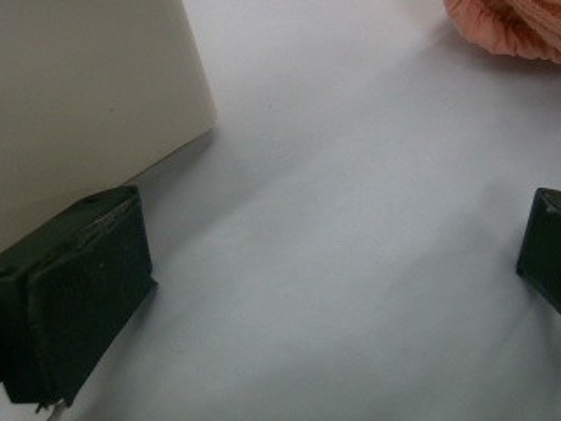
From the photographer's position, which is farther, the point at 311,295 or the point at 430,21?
the point at 430,21

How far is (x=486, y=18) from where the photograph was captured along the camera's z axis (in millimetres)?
110

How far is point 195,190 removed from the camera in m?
0.10

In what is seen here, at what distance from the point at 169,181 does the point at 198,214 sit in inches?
0.48

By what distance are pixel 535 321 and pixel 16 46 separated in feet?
0.36

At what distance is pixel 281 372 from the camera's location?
78 millimetres

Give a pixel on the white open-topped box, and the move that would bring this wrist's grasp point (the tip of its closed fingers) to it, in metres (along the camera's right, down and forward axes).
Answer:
(51,106), offset (-0.059, -0.026, -0.042)

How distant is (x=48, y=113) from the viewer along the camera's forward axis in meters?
0.07

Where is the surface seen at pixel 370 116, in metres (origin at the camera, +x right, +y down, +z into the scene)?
(0.027, -0.028, 0.113)

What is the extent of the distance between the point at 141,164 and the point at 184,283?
30 millimetres

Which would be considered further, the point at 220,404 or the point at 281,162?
the point at 281,162

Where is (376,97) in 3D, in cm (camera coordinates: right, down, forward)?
(3.0, -3.5, 11.6)

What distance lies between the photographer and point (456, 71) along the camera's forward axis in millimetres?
119

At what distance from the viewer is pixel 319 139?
0.338 ft

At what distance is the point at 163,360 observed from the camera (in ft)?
0.26

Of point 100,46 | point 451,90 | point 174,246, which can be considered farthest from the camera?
point 451,90

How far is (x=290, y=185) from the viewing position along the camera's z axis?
10.5 centimetres

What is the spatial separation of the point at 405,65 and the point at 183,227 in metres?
0.09
